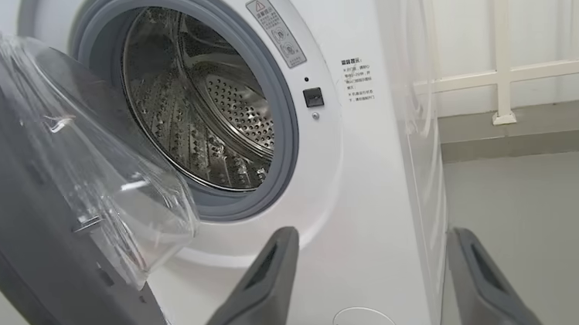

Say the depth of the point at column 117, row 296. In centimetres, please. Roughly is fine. About 27cm.
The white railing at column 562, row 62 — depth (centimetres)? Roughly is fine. About 97cm.
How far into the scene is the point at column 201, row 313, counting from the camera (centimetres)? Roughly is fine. About 68cm.
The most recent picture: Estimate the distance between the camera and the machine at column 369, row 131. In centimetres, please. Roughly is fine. About 41cm.
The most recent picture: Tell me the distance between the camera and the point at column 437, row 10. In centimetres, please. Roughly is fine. About 104cm.
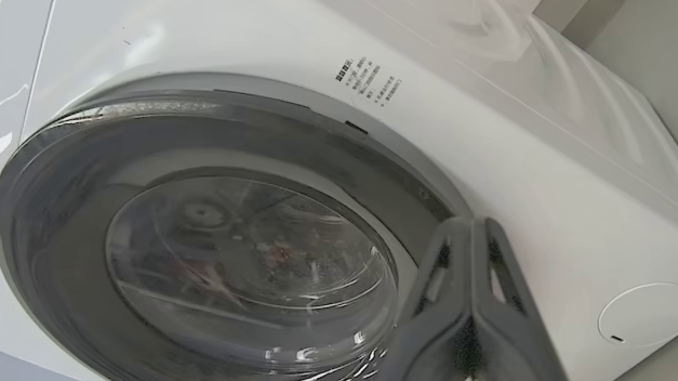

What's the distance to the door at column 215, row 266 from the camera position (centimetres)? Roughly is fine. About 59cm.
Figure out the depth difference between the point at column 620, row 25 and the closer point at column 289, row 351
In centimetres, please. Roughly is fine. About 28cm.
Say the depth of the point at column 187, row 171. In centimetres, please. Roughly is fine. About 46cm.
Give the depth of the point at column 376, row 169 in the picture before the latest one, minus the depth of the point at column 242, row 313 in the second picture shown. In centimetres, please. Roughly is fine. -21cm.
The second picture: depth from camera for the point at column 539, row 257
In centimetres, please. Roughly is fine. About 48cm.
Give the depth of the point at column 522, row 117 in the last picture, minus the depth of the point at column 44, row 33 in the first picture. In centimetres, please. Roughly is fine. -12cm.
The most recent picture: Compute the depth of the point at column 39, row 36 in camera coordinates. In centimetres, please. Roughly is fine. About 44cm.
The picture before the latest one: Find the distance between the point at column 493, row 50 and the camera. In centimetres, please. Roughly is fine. About 103cm.
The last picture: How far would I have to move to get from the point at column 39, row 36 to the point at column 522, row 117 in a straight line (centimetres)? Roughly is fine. About 38cm.
